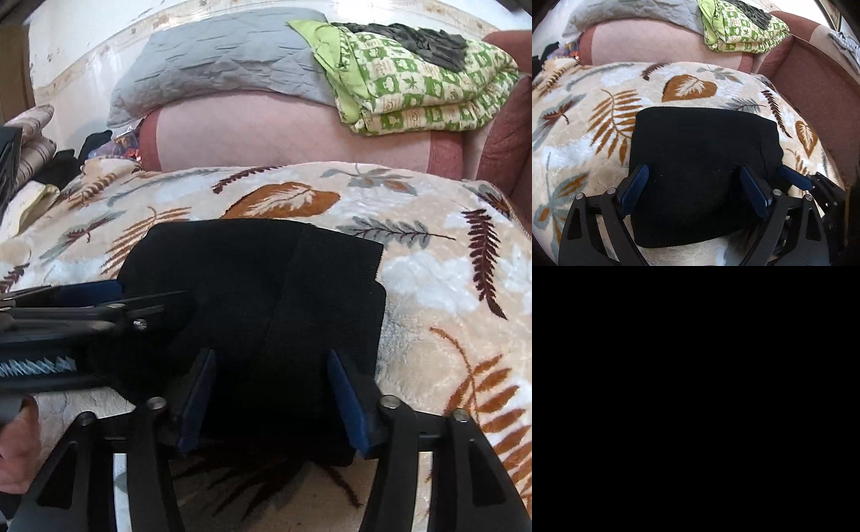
[request] Camera distance of the point at 745,156 in inches? Answer in a sentence.
[reply] The camera is 5.5 inches from the point at 745,156.
[request] What distance is the leaf-patterned blanket located at 593,127 from the camera at in inches? Tell me briefly.
[reply] Close to 5.7 inches.
[request] the black pants located at 701,163 further from lens than the point at 704,44
True or false?
[reply] False.
